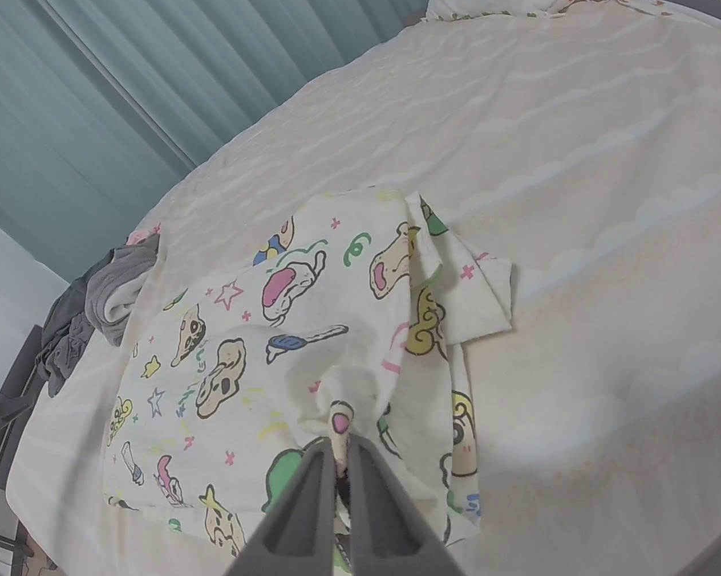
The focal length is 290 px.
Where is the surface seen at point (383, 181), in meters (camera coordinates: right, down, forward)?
(0.022, -0.099, 0.267)

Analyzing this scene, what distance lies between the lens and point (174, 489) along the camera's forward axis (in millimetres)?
112

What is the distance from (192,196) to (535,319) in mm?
936

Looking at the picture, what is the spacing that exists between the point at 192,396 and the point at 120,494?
12.4cm

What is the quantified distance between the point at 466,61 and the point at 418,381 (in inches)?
19.21

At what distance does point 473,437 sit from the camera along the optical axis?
11.4 cm

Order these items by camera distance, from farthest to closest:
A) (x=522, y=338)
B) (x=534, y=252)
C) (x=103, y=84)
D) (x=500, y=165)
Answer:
(x=103, y=84) → (x=500, y=165) → (x=534, y=252) → (x=522, y=338)

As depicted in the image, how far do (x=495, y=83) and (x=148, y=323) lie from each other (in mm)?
554

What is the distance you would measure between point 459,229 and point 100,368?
1.877ft

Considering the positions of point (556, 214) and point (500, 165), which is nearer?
point (556, 214)

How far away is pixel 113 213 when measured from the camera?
146.8 centimetres

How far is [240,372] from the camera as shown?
0.125 m

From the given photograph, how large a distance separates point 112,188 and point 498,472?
2.098m

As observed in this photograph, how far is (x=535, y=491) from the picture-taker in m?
0.088

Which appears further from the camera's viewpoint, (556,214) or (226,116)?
(226,116)

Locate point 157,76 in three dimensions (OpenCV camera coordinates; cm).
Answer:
(-97.6, -105.2, 105.6)

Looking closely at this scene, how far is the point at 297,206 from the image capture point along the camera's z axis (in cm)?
32.9

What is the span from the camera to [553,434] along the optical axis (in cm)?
9.7

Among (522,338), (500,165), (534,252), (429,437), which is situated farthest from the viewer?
(500,165)

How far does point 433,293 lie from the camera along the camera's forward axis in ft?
0.488

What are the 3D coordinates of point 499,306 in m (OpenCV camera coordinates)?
(0.067, 0.009, 0.136)

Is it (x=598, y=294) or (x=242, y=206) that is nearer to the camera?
(x=598, y=294)

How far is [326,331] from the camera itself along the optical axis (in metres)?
0.122
